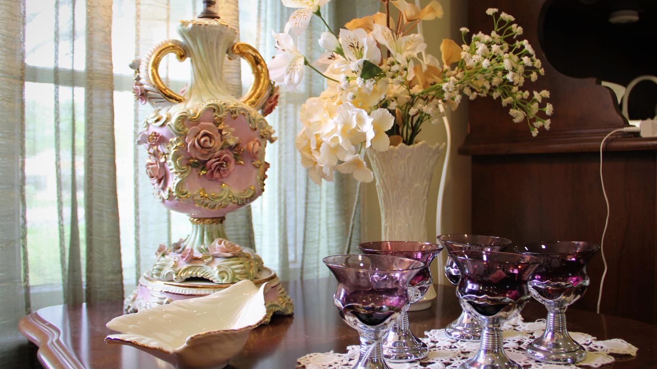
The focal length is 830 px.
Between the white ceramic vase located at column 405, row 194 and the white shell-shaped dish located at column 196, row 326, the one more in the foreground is the white shell-shaped dish.
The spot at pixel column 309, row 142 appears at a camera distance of 93.3cm.
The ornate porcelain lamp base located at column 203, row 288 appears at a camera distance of 90.8cm.
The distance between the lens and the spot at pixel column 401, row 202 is 99.6cm.
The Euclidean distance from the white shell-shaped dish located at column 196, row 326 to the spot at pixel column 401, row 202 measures 30.1cm.
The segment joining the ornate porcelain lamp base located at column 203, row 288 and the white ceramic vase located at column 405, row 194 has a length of 26.6cm.
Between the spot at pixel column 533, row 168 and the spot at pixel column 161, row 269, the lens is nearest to the spot at pixel column 161, row 269.
